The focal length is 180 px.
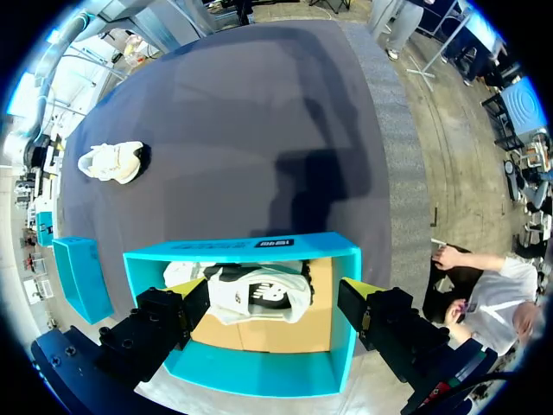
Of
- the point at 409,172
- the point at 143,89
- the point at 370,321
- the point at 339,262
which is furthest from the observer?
the point at 143,89

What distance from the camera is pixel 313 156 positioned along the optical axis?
13.04 inches

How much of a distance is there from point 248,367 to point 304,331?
15.4 centimetres

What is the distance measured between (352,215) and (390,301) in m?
0.280

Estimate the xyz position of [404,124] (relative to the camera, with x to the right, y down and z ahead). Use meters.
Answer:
(0.298, -0.200, 0.306)

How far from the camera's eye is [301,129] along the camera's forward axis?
333 millimetres

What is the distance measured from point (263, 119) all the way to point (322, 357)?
537 millimetres

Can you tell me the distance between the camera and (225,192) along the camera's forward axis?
35.1 cm

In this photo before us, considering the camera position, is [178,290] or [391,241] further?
[391,241]

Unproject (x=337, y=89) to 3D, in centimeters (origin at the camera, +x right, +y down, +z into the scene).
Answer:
(13.8, -27.0, 32.2)

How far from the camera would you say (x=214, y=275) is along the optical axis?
0.908 ft

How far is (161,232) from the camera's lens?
1.220 ft

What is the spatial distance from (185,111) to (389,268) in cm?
58.8

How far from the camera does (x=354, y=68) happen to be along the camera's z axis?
0.314m

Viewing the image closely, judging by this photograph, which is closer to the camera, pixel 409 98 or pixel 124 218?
pixel 409 98

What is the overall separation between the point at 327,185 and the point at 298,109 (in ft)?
0.556

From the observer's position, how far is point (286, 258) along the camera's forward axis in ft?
0.657

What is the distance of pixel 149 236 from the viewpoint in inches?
14.86

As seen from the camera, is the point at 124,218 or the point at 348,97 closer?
the point at 348,97

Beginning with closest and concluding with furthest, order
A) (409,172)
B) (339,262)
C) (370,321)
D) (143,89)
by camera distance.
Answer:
(370,321) < (339,262) < (409,172) < (143,89)

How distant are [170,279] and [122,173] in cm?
32.0

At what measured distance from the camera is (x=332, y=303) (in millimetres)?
326

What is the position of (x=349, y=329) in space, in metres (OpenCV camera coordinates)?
(0.105, 0.167, 0.204)
